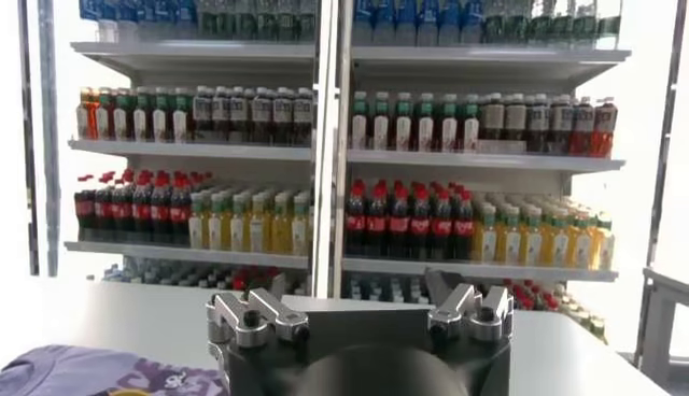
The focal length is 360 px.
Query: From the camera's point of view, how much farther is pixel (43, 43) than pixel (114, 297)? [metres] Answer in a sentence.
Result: Measured from the camera, pixel (43, 43) sits behind pixel (114, 297) by 1.24m.
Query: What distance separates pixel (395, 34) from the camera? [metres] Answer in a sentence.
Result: Seen from the camera, pixel (395, 34) lies at a depth of 1.22m.
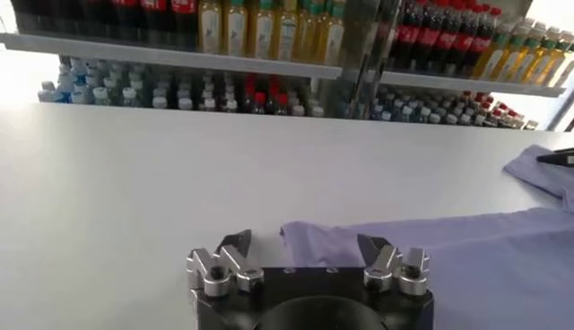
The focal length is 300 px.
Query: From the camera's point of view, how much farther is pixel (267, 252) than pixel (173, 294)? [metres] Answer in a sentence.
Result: Measured from the camera, pixel (267, 252) sits behind pixel (173, 294) by 0.04m.
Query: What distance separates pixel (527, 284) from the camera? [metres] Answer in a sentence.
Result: Seen from the camera, pixel (527, 284) lies at a depth of 0.24m.
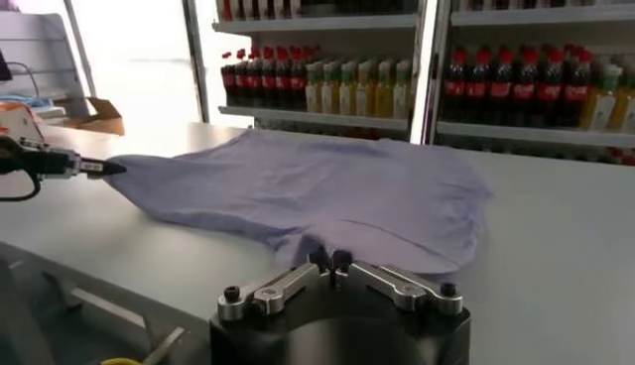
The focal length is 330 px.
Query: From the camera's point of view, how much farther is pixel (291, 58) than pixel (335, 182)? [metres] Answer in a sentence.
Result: Measured from the camera, pixel (291, 58) sits behind pixel (335, 182) by 0.83m.
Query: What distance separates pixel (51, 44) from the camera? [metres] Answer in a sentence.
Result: Seen from the camera, pixel (51, 44) lies at a depth of 2.81m.
